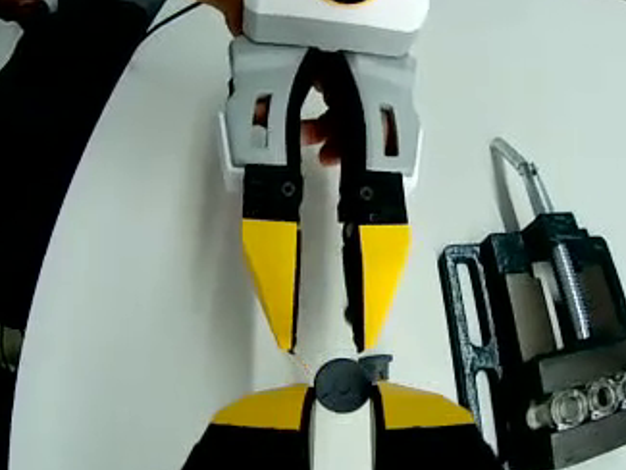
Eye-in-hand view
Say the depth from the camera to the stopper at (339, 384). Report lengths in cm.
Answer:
That's 12.5 centimetres.
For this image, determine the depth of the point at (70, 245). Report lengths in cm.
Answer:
Depth: 26.8 centimetres.
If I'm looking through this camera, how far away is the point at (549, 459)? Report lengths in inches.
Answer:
The camera is 6.1 inches from the point at (549, 459).
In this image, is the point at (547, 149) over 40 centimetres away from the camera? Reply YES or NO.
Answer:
NO.
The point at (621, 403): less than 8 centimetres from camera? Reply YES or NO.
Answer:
NO.
